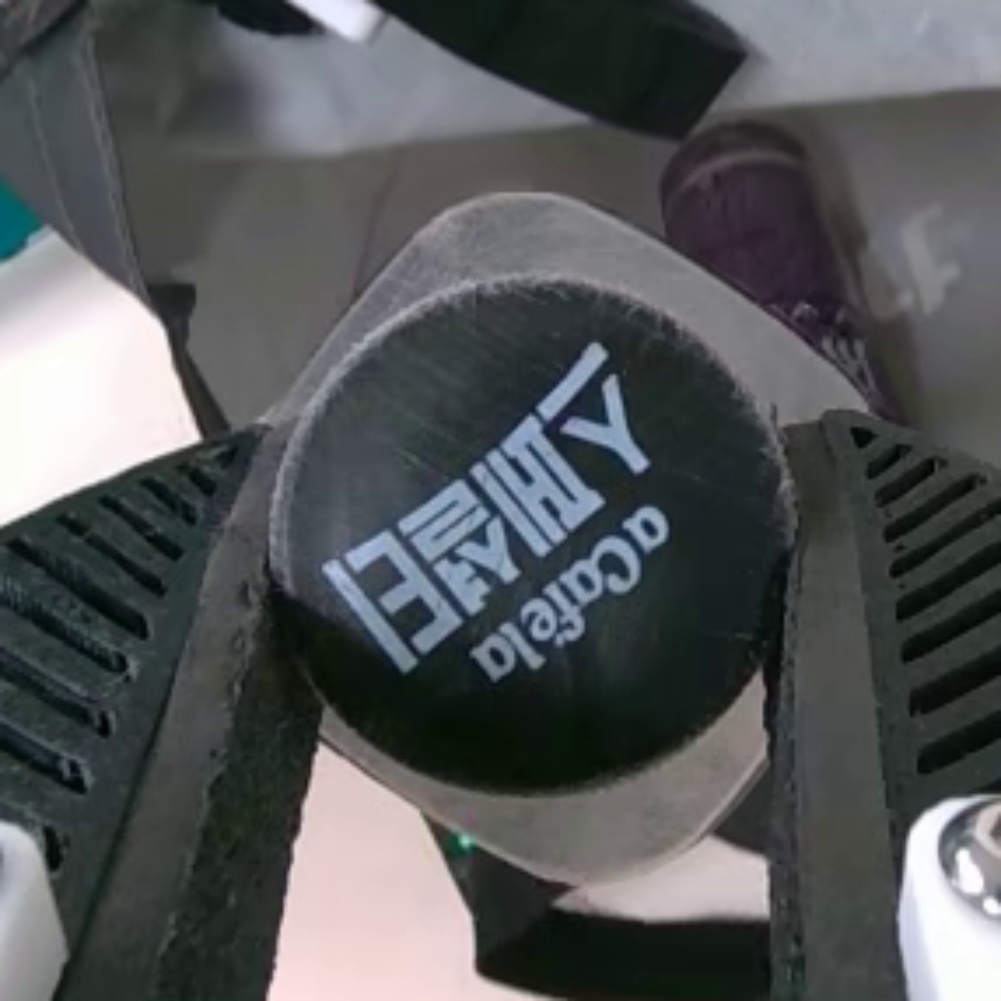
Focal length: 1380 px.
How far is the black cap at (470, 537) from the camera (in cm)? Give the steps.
Actual size ≈ 3.7 cm
Opposite edges: (274, 537), (789, 537)
Apparent size = 789 - 274 = 515 px
Depth = focal length × actual size / apparent size = 1380 × 3.7 / 515 = 9.9 cm
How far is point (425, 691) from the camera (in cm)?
9.7
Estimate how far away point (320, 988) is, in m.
0.399
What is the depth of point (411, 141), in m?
0.284
